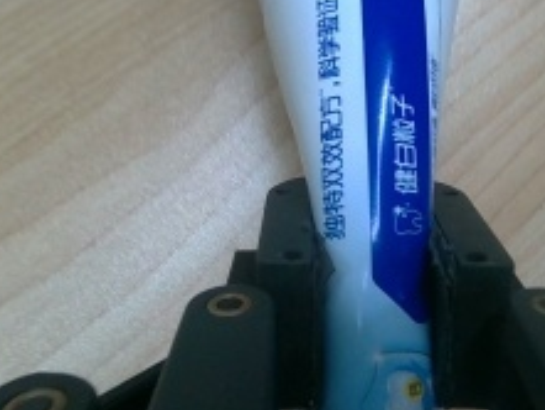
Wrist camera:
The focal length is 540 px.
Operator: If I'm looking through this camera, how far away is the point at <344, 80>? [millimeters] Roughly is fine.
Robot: 87
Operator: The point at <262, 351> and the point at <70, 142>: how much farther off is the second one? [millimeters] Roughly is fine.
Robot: 64
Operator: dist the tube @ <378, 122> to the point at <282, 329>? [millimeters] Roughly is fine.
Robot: 36
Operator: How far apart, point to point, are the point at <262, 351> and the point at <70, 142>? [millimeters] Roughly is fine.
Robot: 84
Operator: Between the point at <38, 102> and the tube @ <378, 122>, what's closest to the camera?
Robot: tube @ <378, 122>
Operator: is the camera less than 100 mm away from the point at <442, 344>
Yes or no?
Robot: Yes
